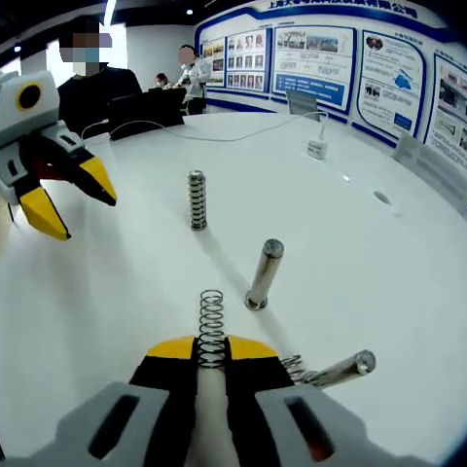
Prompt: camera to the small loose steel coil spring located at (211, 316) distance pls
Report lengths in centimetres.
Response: It's about 13.3 centimetres away.

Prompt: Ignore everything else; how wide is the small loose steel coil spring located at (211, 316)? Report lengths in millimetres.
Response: 16 millimetres wide.

